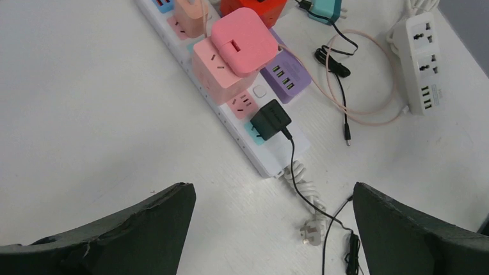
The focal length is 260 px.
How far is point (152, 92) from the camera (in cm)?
34.8
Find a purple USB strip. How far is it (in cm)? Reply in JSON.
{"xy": [287, 76], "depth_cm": 35.9}
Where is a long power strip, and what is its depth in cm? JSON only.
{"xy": [267, 153], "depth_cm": 34.8}
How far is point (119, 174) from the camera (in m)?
0.333
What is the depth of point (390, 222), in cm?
9.0
